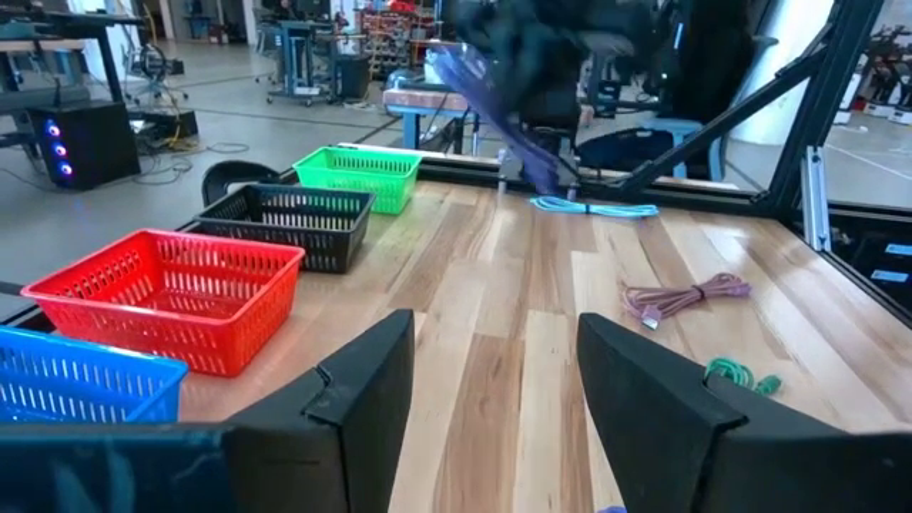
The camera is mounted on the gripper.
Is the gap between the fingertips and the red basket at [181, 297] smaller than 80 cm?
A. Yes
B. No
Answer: A
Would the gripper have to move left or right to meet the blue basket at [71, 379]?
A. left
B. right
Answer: A
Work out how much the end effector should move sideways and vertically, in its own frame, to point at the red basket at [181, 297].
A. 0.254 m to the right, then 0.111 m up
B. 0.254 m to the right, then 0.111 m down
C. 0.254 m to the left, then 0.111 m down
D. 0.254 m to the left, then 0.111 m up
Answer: C
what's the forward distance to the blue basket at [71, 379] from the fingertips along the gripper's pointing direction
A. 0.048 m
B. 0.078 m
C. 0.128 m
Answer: C
